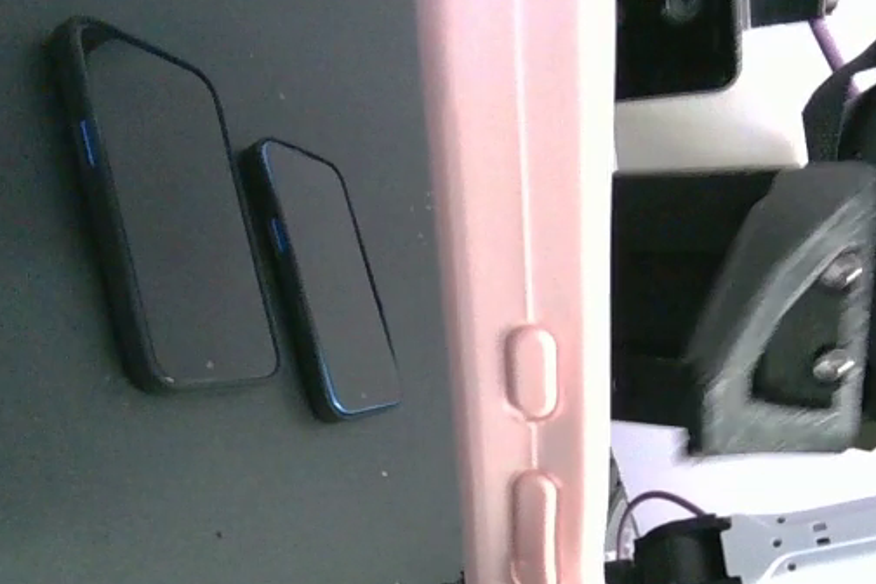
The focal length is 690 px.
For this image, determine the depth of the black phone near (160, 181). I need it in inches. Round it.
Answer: Around 11 in
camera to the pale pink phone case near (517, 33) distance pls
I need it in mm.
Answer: Around 50 mm
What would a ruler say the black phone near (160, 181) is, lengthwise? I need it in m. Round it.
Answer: Around 0.15 m
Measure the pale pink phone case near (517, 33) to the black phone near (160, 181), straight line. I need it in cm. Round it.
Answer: Around 27 cm
